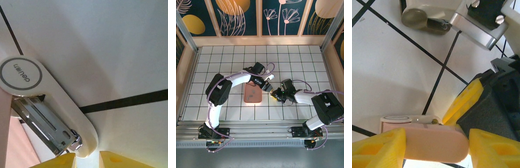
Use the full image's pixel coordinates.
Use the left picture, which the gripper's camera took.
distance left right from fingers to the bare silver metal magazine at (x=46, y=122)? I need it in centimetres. Around 2.1cm left.
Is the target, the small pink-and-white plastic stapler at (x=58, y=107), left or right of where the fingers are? Left, I think.
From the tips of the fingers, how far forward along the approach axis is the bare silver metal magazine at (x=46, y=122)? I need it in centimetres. About 0.5cm.
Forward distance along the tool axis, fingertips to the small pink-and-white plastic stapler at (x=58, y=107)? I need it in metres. It's 0.009m.
